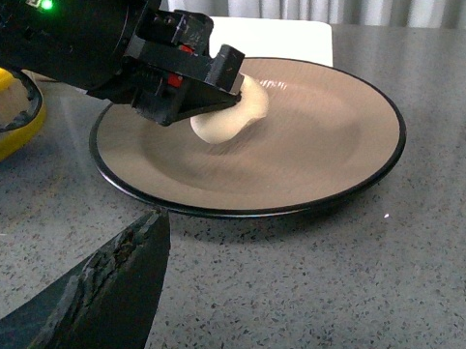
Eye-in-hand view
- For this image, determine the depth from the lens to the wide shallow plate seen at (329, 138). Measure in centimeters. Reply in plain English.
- 31.5 cm from the camera.
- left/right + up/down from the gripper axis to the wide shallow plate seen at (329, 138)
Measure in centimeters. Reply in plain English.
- Move 2.5 cm to the right and 9.2 cm down.
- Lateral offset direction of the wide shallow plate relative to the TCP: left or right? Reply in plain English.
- Confirmed: right.
